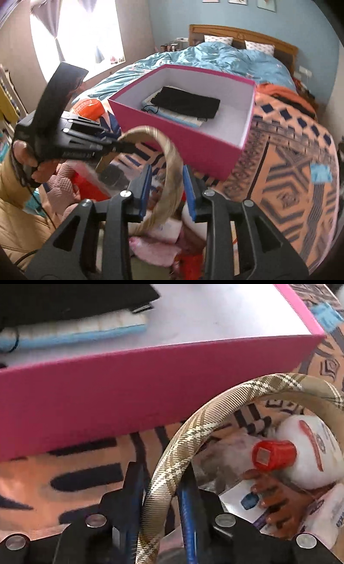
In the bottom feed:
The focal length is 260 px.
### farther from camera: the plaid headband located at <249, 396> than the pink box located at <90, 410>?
no

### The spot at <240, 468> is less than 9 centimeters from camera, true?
no

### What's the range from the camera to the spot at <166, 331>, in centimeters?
Looks like 25.4 centimeters.

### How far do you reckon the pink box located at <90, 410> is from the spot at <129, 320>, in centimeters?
My estimate is 11.8 centimeters.

